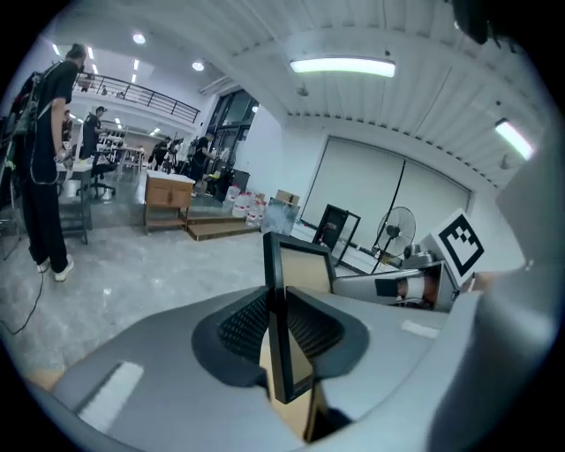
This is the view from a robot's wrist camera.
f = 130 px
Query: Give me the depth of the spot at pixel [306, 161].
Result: 2.91 meters
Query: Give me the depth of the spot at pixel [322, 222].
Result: 2.35 meters
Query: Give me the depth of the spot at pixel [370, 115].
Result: 1.78 meters
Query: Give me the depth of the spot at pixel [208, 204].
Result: 2.64 meters
